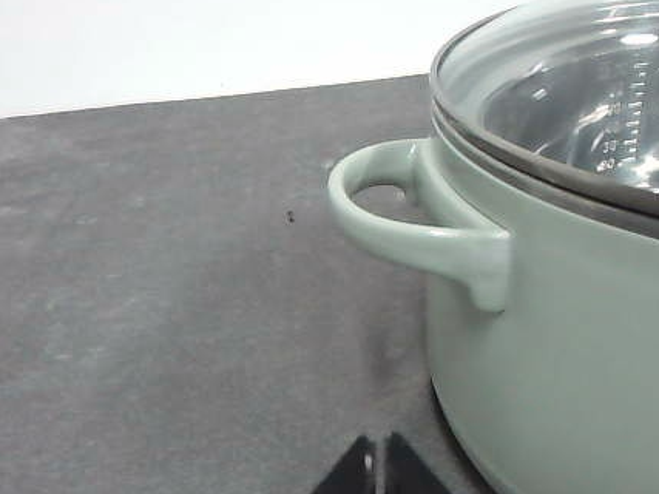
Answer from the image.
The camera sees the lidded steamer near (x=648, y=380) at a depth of 155 mm.
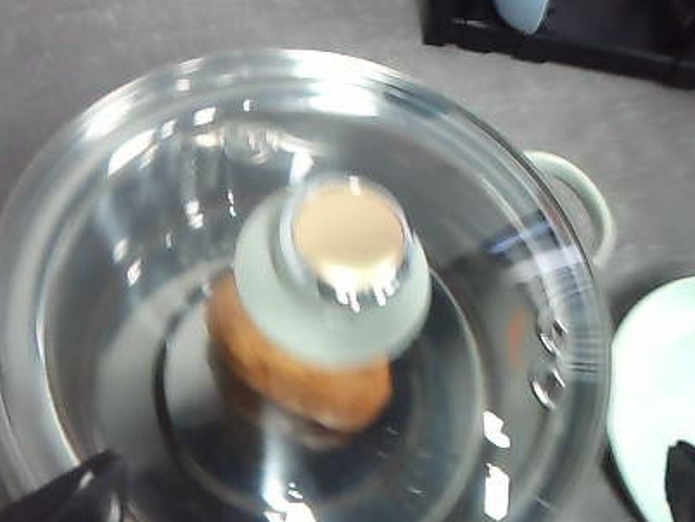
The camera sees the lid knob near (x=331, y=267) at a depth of 258 mm.
